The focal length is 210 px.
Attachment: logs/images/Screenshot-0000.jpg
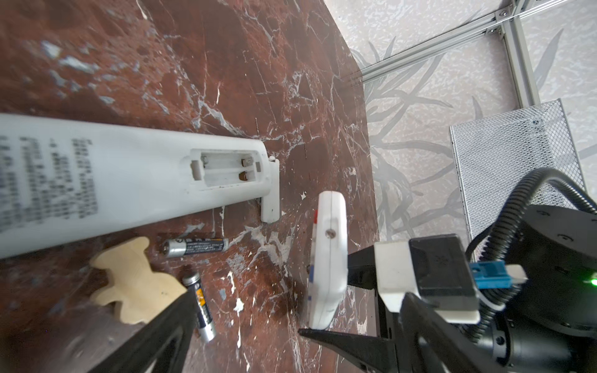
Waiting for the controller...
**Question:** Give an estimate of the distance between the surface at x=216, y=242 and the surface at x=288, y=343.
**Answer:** approximately 13.7 cm

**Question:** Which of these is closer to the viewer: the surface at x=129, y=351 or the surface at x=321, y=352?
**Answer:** the surface at x=129, y=351

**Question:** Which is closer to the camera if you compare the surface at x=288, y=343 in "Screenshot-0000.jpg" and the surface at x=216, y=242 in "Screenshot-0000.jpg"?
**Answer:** the surface at x=216, y=242 in "Screenshot-0000.jpg"

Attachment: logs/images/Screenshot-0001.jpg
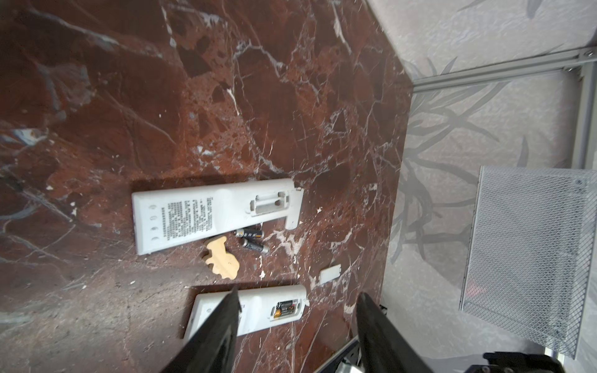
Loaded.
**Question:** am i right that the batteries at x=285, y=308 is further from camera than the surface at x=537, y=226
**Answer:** no

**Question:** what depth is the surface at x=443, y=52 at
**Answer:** approximately 57.5 cm

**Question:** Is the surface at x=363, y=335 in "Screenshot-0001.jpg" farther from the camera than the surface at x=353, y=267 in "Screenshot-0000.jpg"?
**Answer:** no

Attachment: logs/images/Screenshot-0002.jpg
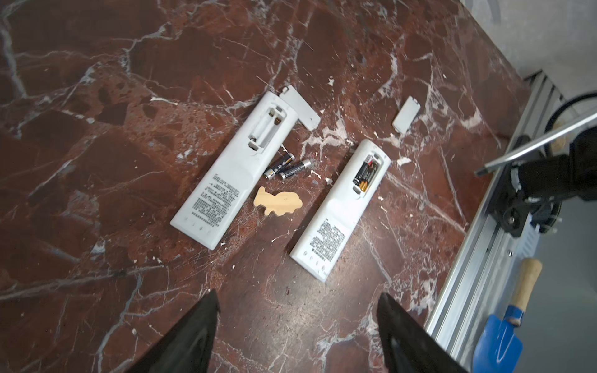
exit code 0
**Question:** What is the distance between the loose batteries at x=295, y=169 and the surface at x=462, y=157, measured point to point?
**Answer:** approximately 31.1 cm

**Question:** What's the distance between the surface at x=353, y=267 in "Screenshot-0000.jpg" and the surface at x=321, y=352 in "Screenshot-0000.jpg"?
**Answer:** approximately 14.7 cm

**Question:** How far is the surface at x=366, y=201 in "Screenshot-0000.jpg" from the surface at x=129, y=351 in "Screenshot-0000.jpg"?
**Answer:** approximately 51.7 cm

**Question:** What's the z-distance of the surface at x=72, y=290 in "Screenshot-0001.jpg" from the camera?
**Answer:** approximately 15.8 cm

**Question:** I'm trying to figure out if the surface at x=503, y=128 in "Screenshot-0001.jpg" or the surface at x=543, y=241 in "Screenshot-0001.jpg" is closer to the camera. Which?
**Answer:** the surface at x=543, y=241 in "Screenshot-0001.jpg"

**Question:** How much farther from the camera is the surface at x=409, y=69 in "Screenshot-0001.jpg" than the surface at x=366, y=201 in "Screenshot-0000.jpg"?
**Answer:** 13.7 cm

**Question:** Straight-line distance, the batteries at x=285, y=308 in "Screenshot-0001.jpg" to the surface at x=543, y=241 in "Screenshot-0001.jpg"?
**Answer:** approximately 63.7 cm

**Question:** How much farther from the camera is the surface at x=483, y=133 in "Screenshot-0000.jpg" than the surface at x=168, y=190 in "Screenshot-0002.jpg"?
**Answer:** 30.5 cm

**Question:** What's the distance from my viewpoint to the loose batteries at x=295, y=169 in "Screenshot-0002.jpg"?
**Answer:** approximately 25.8 cm

